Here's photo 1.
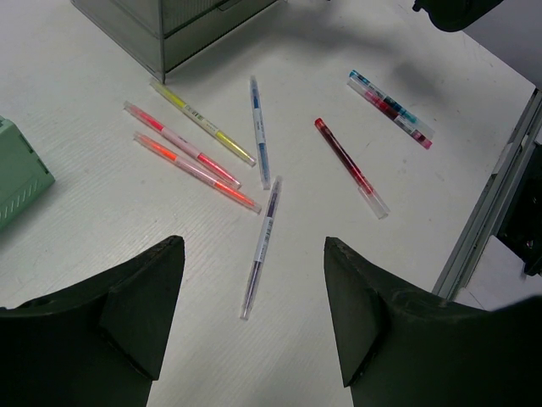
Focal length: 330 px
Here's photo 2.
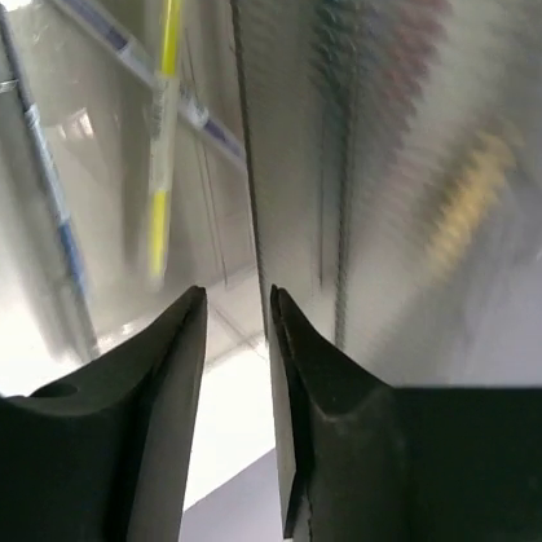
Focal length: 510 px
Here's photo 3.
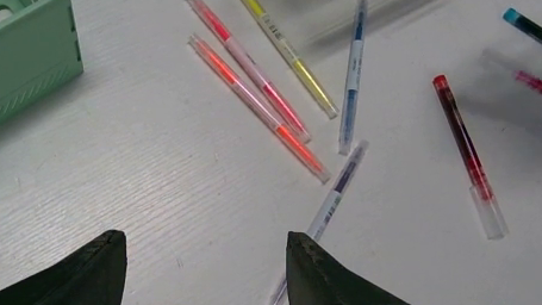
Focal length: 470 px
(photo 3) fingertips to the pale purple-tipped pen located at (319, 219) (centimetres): 21
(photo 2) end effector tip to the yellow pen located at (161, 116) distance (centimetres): 11
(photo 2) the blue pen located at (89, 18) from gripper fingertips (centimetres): 12
